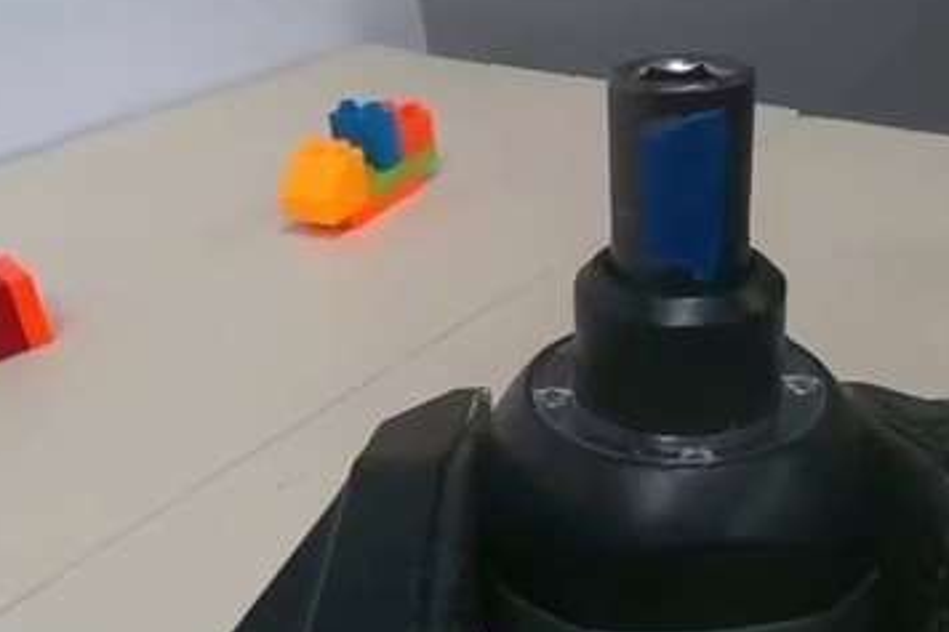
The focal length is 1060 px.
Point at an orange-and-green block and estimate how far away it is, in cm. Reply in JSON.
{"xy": [342, 177], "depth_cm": 49.9}
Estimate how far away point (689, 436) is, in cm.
7.9
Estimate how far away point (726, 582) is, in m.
0.075
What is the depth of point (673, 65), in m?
0.076
